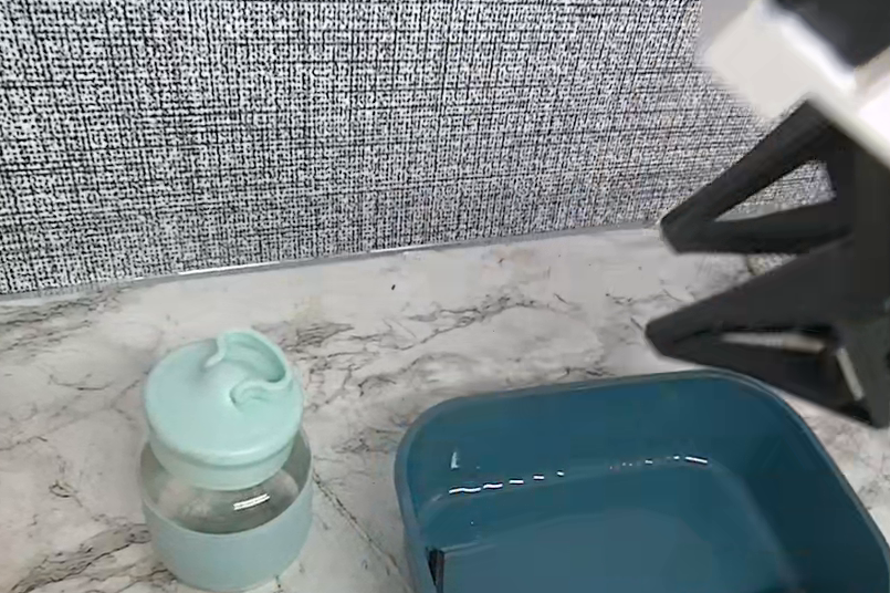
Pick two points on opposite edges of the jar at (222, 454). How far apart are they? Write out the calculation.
Actual size ≈ 11.4 cm
Edge pixels: (207, 341), (241, 590)
Apparent size = √((241 - 207)² + (590 - 341)²) = 251 px
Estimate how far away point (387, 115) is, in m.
0.52
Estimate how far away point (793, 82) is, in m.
0.16
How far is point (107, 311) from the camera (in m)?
0.47
